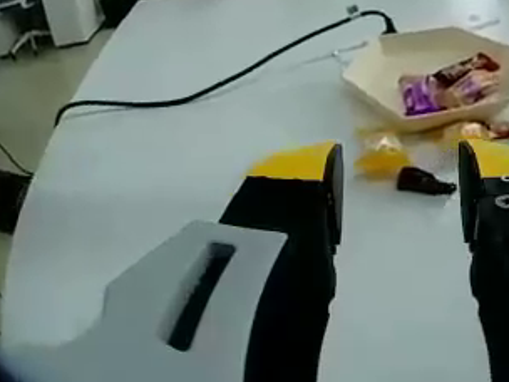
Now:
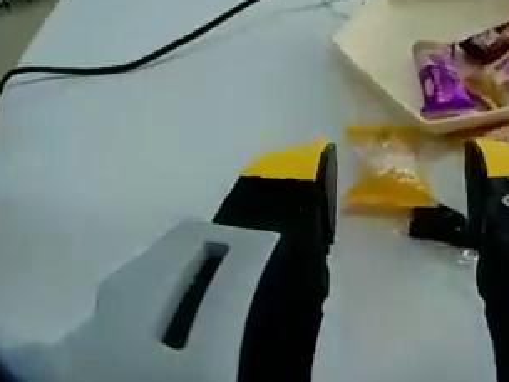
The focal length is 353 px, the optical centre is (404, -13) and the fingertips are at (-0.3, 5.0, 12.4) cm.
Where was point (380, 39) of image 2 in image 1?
[377, 74]
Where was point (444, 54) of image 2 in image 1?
[420, 81]
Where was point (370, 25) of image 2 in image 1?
[369, 65]
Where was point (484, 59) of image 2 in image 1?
[449, 83]
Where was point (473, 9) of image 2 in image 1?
[445, 51]
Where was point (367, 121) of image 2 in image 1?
[369, 127]
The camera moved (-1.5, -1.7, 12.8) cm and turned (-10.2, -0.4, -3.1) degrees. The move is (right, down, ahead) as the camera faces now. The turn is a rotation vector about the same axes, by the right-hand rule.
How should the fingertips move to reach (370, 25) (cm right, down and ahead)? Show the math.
In image 1: (369, 65)
Lens distortion: too large to triangulate
Estimated depth ≈ 32.0 cm
Right of the camera ≈ -3.0 cm
Down from the camera ≈ 3.6 cm
From the fingertips = (right, down, depth) - fingertips = (-3.0, 3.6, 32.0) - (-0.3, 5.0, 12.4) = (-2.7, -1.4, 19.6) cm
Between the fingers? no
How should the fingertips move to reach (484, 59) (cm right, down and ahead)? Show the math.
In image 1: (449, 83)
Lens distortion: too large to triangulate
Estimated depth ≈ 28.9 cm
Right of the camera ≈ 6.8 cm
Down from the camera ≈ 6.1 cm
From the fingertips = (right, down, depth) - fingertips = (6.8, 6.1, 28.9) - (-0.3, 5.0, 12.4) = (7.1, 1.1, 16.5) cm
Between the fingers? no
